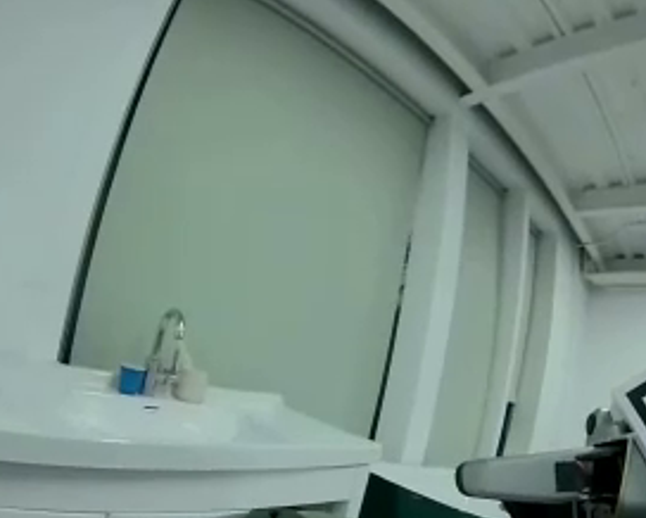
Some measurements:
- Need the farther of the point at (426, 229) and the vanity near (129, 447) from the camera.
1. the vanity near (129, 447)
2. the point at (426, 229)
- 2.
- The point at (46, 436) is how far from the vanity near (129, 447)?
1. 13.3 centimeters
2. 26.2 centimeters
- 1.
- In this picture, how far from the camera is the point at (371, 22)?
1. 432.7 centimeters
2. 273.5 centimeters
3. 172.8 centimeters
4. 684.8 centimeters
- 3.
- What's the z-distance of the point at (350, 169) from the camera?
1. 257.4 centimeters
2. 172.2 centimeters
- 2.
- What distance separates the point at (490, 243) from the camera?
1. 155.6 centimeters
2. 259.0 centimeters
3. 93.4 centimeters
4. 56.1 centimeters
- 2.
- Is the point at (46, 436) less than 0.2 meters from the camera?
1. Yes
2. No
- 2.
